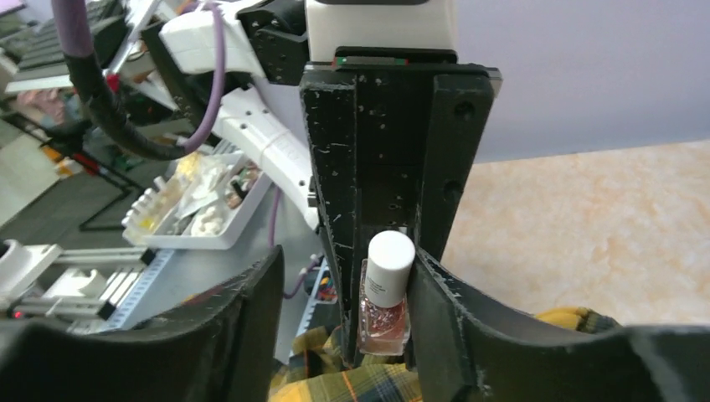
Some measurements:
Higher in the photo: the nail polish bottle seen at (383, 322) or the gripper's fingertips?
The gripper's fingertips.
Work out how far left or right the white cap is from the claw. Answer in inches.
Right 0.6 in.
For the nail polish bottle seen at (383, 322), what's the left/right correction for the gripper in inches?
Right 0.6 in.
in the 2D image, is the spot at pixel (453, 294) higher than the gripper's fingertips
No.
